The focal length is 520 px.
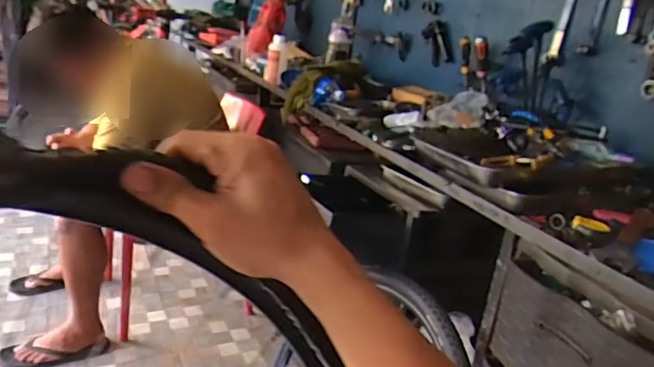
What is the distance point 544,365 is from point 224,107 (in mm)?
1486

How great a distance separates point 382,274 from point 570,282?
1.549 feet

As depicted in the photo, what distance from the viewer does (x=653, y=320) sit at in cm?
69.9

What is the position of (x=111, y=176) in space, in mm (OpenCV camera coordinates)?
(-122, -4, 292)

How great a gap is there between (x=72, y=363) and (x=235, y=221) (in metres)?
1.69

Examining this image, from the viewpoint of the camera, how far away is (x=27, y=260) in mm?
2256

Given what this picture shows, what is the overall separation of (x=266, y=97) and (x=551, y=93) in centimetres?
120.5

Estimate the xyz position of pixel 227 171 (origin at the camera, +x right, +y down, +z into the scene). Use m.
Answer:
(-0.059, -0.007, 0.307)

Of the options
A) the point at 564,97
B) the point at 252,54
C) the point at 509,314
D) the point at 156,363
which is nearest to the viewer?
the point at 509,314

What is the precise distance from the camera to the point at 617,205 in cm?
103.0

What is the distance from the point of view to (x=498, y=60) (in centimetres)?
143.6

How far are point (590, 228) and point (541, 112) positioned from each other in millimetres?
516

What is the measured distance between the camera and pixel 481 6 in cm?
154.2

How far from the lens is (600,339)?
2.425 feet

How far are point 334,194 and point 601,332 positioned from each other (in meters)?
0.90

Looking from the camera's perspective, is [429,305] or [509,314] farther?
[429,305]

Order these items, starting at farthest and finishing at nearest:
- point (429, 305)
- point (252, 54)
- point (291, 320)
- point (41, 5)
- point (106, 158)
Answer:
point (252, 54) → point (41, 5) → point (429, 305) → point (291, 320) → point (106, 158)

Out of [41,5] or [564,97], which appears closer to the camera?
[564,97]

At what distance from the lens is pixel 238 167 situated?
306 millimetres

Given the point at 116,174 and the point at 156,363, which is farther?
the point at 156,363

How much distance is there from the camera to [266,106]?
7.125 feet

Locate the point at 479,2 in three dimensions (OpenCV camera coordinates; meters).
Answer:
(0.459, -0.545, 1.546)

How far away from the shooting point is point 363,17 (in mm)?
2046
